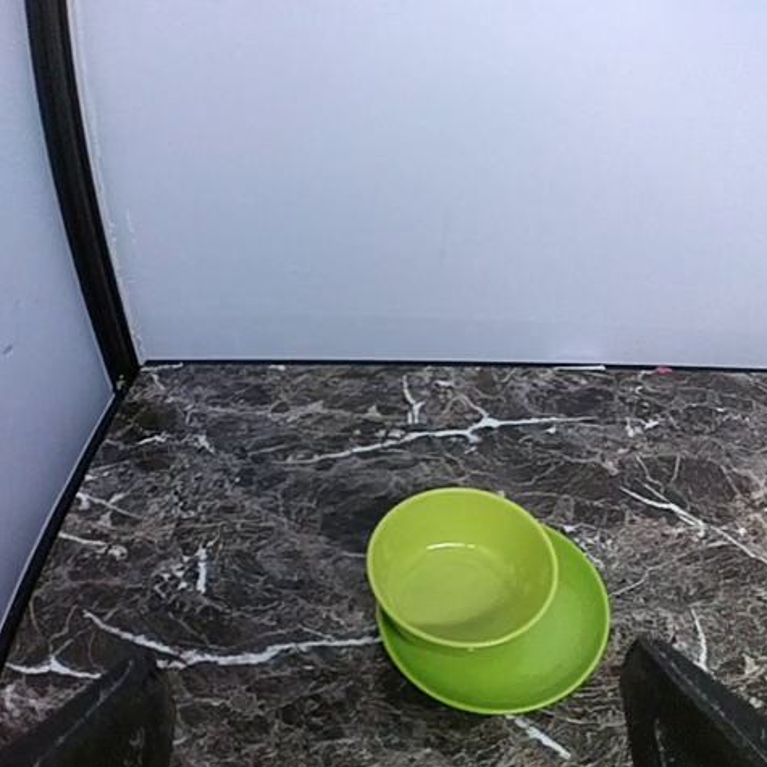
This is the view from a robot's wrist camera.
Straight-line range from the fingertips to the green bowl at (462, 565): 27.1cm.
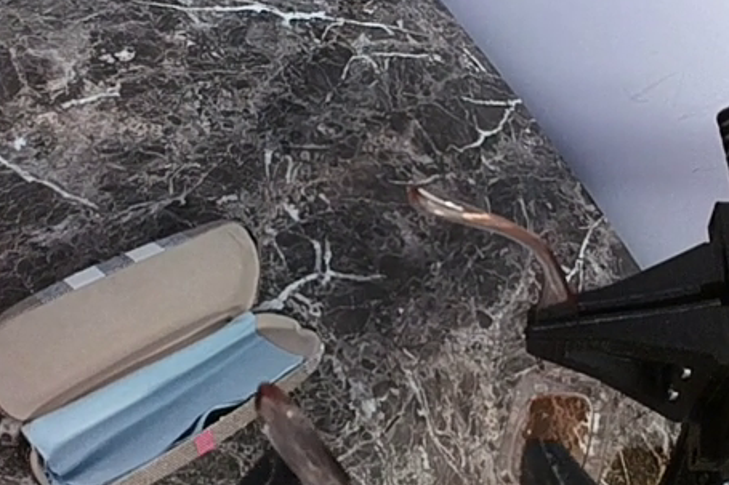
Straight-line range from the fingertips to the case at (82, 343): 19.0cm.
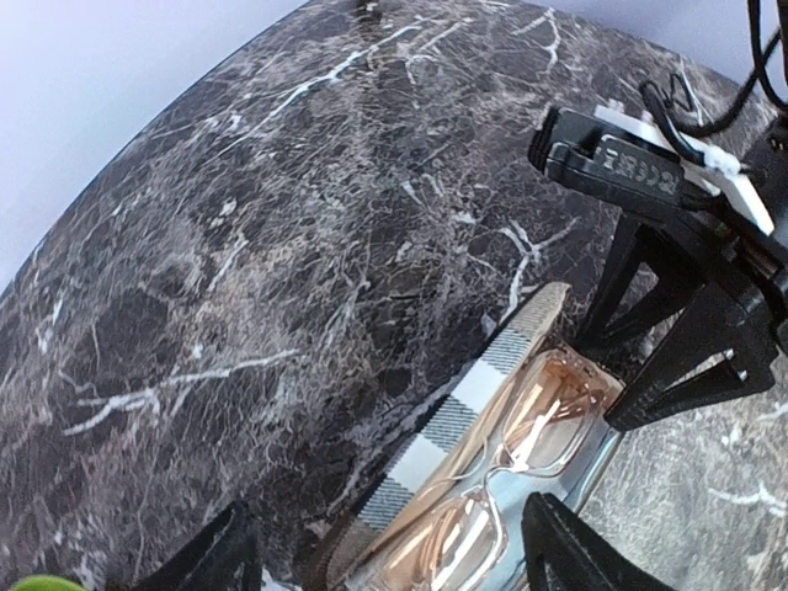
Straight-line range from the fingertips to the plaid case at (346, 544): 3.3cm.
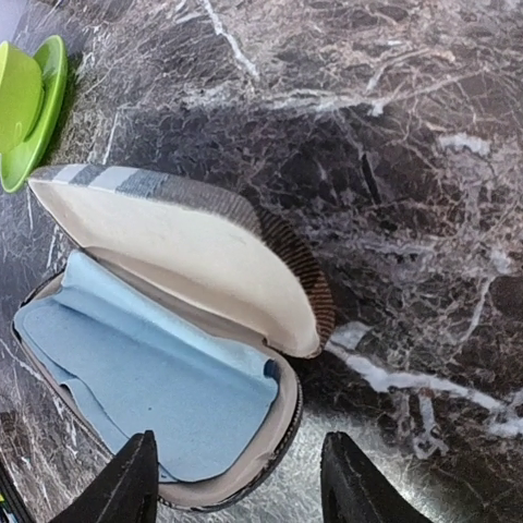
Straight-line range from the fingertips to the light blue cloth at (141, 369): 5.3cm.
